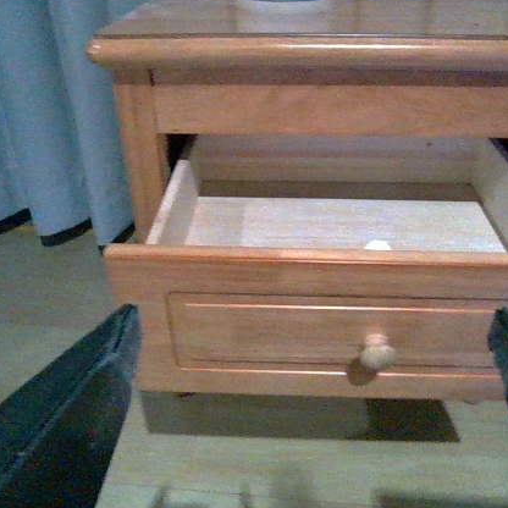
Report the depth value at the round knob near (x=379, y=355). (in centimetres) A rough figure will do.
About 35 centimetres.
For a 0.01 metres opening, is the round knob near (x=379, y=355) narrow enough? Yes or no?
No.
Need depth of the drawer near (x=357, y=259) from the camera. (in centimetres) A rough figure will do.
About 33 centimetres.
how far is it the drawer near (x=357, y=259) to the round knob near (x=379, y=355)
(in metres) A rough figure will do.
About 0.08 metres.
